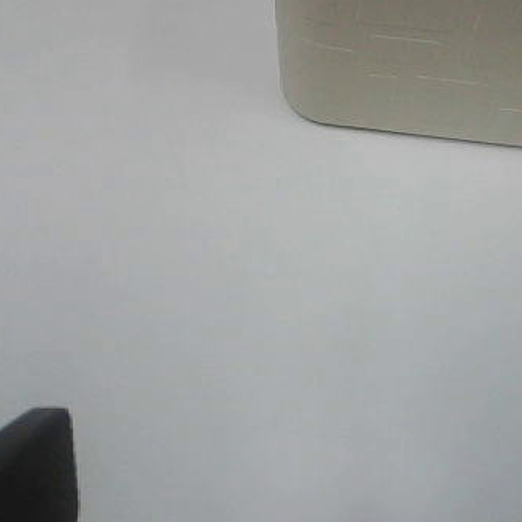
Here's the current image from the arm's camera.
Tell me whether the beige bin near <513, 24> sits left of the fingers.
no
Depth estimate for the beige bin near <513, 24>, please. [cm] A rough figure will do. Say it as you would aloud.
thirty-eight centimetres
